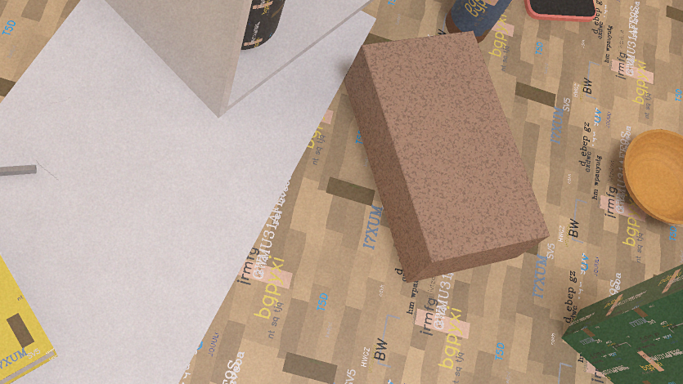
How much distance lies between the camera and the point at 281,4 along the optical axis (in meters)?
0.642

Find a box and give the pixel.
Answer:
[442,155]

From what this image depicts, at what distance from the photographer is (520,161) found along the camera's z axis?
642 millimetres

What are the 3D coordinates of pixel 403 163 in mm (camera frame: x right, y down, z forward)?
(48, -22, 615)

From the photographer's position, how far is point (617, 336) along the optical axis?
1.979 ft

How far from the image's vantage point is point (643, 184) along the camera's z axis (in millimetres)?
734

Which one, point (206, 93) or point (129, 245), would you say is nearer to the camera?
point (129, 245)

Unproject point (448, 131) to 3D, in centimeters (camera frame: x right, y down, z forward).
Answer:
(8.6, -4.9, 63.6)

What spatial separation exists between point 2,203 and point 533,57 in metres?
0.489

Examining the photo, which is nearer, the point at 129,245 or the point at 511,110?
the point at 129,245

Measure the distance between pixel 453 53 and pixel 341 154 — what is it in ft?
0.416

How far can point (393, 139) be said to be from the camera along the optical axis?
2.038ft

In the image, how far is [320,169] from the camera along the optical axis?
66.6 cm

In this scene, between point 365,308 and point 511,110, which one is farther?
point 511,110

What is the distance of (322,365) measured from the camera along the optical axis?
607 mm

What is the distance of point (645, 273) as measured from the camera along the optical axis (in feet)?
2.312

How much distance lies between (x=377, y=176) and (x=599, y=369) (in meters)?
0.243

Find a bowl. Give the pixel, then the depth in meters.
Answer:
(667, 176), 0.744 meters

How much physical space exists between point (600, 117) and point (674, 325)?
10.44 inches
